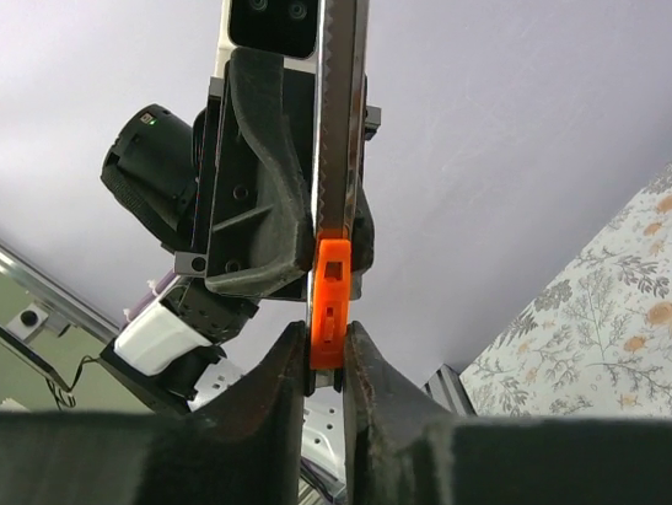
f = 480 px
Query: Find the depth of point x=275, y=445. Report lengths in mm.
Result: Roughly 77 millimetres.
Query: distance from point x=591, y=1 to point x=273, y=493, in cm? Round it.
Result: I'd say 77 centimetres.
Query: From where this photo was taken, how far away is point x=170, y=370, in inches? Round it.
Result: Estimated at 17 inches.
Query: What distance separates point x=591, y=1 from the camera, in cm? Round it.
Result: Looks like 65 centimetres.
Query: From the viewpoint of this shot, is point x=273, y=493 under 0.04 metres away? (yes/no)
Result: no
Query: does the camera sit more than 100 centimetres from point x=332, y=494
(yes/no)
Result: no
